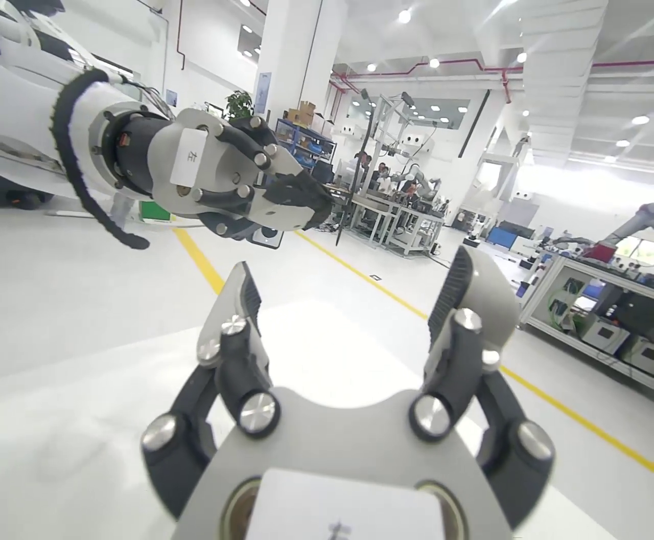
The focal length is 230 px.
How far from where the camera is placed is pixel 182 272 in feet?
5.510

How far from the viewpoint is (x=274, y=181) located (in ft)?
0.495

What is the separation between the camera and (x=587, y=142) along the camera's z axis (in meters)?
5.428

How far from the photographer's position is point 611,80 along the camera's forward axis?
405.6 cm

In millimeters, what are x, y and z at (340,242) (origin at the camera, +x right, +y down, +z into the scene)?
(-98, -158, 3682)

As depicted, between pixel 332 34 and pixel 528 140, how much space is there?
213.82 inches

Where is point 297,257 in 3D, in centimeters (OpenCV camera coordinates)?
(-56.0, 5.6, 258.8)

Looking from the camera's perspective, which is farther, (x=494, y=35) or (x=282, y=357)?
(x=494, y=35)

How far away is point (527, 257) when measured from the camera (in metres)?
5.736

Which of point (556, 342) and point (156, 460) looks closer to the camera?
point (156, 460)

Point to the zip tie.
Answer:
[65, 143]

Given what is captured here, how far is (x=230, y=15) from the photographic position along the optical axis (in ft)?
17.616

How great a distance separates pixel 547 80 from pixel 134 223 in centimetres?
676.4

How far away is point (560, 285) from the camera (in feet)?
8.239

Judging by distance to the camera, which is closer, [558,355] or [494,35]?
[558,355]

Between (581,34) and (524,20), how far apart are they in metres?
0.815

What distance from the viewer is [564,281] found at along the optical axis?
2491mm

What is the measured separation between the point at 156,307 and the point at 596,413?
9.906ft
